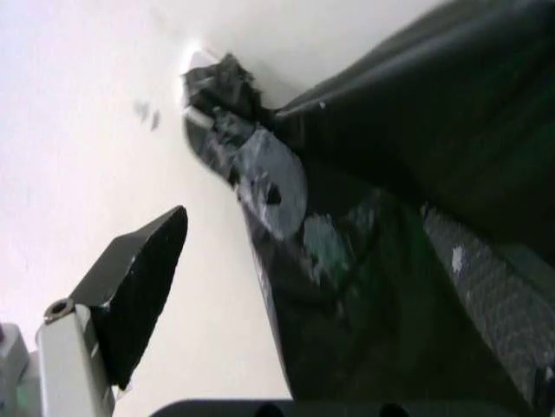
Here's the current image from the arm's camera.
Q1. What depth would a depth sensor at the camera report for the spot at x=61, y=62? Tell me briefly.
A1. 30.5 centimetres, roughly.

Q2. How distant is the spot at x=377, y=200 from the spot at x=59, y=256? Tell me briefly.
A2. ~46.9 centimetres

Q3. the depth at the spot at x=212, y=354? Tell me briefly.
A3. 40.5 centimetres.

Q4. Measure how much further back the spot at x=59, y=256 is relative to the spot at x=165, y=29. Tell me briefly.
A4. Estimated 17.3 centimetres.

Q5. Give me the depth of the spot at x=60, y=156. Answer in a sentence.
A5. That's 35.5 centimetres.

